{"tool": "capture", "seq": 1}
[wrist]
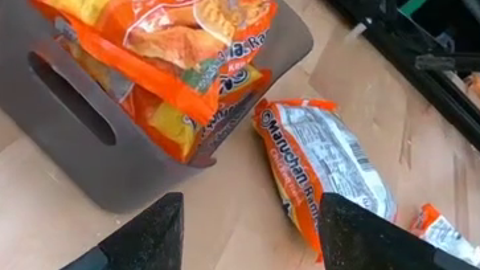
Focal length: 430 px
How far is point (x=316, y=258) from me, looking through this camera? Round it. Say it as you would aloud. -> Thirty-three centimetres.
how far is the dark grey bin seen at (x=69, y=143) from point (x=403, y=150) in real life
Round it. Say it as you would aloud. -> Forty-one centimetres.
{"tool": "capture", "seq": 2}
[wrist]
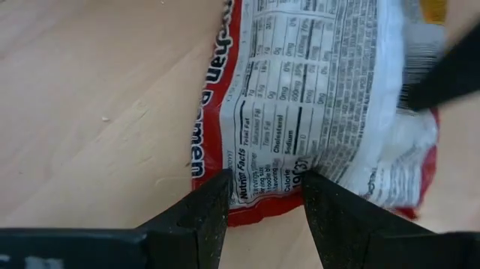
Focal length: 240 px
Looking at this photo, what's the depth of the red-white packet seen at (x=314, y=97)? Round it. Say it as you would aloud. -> Ten centimetres.
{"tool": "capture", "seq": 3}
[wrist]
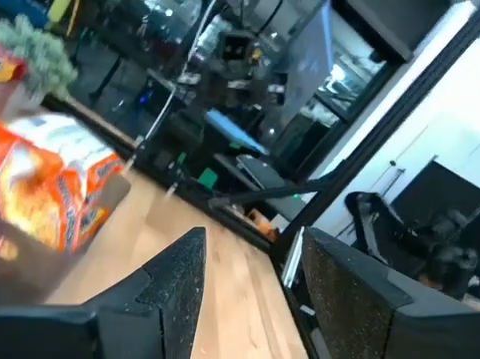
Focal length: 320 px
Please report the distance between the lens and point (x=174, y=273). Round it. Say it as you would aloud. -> Seven centimetres.
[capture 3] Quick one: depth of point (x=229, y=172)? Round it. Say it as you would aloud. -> One hundred eleven centimetres.
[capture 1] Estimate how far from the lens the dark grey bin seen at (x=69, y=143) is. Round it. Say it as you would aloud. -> Twenty-two centimetres.
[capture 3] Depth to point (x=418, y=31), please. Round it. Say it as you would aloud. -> Three hundred thirty-two centimetres.
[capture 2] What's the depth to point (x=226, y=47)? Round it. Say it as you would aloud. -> Eleven centimetres.
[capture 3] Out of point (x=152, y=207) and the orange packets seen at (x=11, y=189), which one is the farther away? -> Point (x=152, y=207).
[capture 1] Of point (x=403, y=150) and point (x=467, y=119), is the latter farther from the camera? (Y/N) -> Y.
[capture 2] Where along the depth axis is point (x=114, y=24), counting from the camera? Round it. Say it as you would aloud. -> Ten centimetres.
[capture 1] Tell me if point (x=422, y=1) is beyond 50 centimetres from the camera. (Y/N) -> Y.
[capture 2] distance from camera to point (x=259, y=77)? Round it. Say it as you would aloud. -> Ten centimetres.
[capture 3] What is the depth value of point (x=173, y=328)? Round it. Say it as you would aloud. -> Seven centimetres.
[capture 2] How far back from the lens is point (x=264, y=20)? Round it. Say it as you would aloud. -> Ten centimetres.
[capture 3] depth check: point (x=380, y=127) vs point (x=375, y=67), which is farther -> Point (x=375, y=67).
